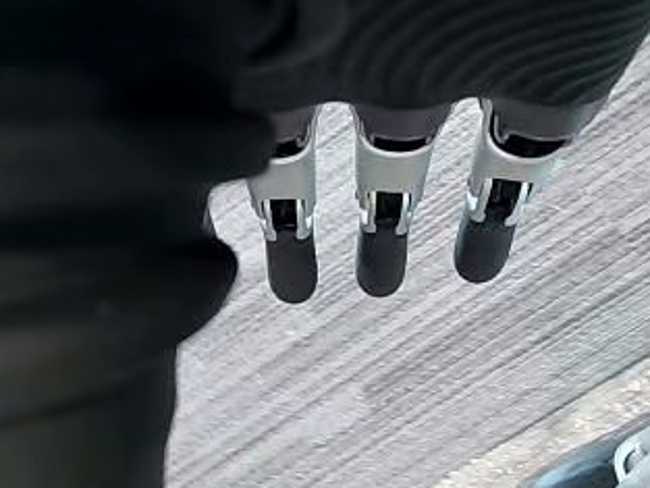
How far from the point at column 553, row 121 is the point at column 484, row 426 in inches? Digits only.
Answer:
19.5
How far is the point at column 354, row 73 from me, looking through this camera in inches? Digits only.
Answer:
2.8
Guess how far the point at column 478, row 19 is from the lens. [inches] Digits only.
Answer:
2.6
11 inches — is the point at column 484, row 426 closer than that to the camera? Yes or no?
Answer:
no
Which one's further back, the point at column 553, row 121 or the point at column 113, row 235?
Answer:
point at column 553, row 121
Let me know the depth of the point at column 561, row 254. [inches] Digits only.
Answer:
22.3
